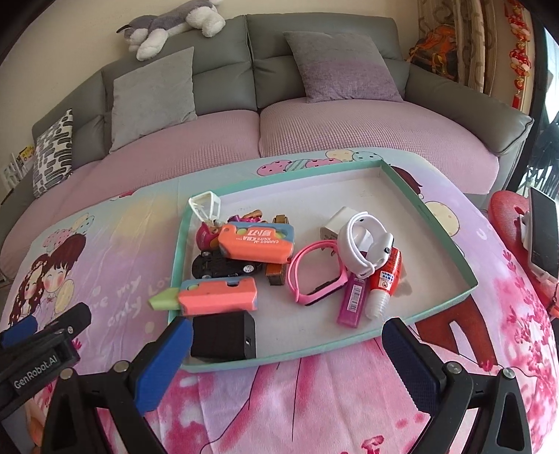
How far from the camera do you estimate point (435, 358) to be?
60mm

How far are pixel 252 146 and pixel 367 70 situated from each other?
0.593 m

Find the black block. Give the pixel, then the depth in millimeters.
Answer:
(224, 340), 158 millimeters

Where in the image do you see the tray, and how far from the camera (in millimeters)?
[447, 249], 198 millimeters

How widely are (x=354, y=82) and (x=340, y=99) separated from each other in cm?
9.4

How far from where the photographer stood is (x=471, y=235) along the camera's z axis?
220 mm

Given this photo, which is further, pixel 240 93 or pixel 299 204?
pixel 240 93

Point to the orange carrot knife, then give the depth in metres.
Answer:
(218, 296), 0.178 metres

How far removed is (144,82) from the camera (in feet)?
2.215

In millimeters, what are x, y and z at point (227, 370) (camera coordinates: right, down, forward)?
(-46, 122, 165)

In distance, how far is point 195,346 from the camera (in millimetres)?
159

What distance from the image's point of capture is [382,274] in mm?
188

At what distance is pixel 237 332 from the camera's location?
16.0cm

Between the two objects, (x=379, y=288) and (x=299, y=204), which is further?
(x=299, y=204)

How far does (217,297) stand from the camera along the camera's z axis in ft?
0.581

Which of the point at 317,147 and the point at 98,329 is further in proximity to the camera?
the point at 317,147

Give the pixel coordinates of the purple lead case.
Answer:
(352, 301)

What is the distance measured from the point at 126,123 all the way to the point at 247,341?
937 mm

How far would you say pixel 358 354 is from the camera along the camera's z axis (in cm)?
16.1

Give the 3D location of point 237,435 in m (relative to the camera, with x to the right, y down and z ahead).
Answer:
(-0.035, 0.161, 0.120)

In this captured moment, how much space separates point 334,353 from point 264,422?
0.274ft
